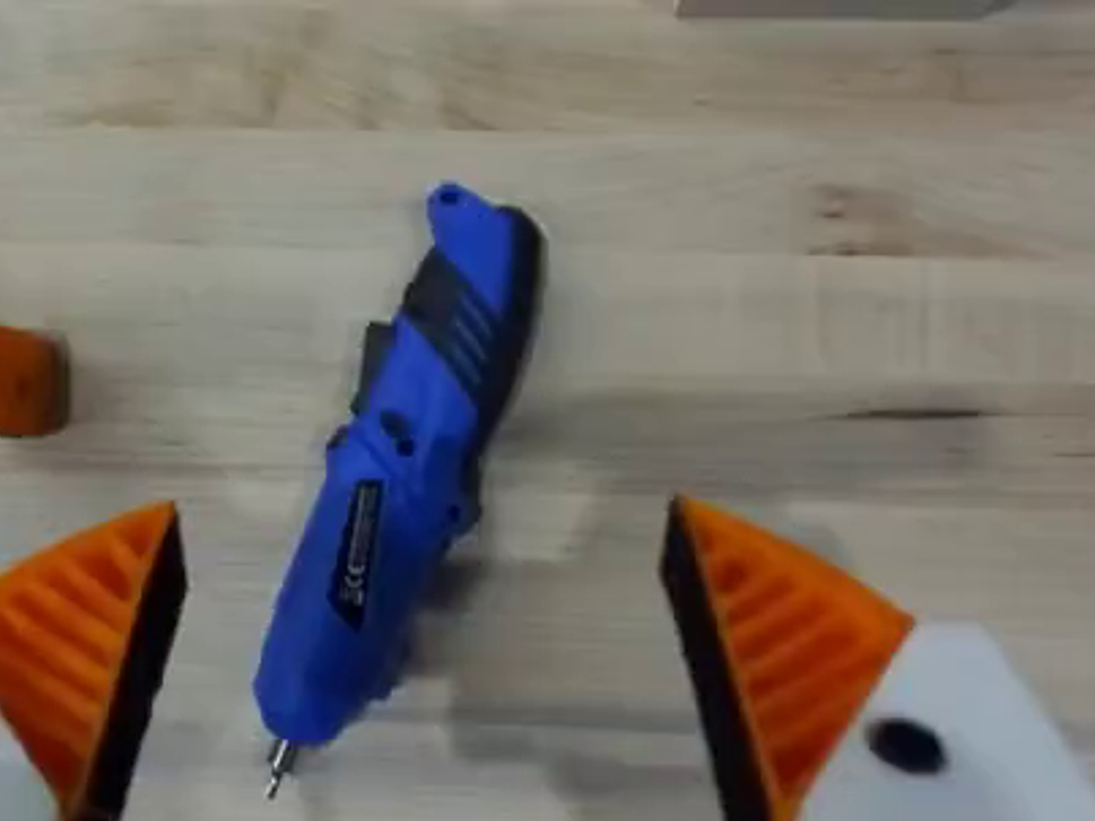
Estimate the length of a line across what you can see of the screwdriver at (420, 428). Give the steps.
True size: about 19.7 cm
Edges: (314, 746), (495, 205)
Size in pixels = sqrt((495 - 314)^2 + (746 - 205)^2) = 570 px
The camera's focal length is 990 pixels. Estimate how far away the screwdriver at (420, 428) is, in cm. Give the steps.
Depth = focal length * true size / size in pixels = 990 * 19.7 / 570 = 34.2 cm
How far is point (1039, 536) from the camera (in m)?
0.359
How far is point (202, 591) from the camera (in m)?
0.383
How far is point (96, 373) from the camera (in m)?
0.387
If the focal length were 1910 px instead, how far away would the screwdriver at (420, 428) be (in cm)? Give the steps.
Depth = focal length * true size / size in pixels = 1910 * 19.7 / 570 = 66.0 cm
